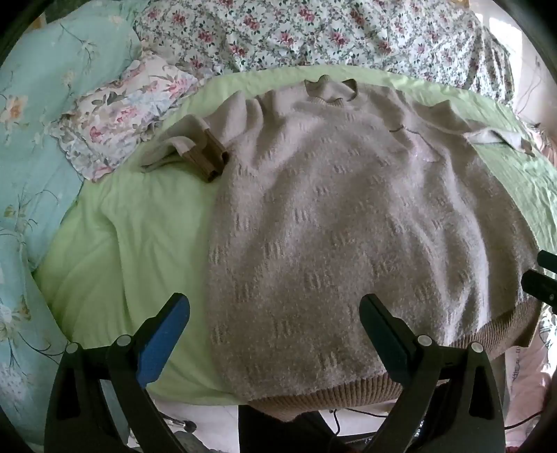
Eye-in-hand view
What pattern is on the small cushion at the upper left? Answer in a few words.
Pink flowers on a pale background
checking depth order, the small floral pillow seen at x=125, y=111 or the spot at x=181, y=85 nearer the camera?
the small floral pillow seen at x=125, y=111
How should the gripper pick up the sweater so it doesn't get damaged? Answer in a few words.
Pinch the fabric gently, without yanking
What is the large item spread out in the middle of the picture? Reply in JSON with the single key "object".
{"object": "sweater"}
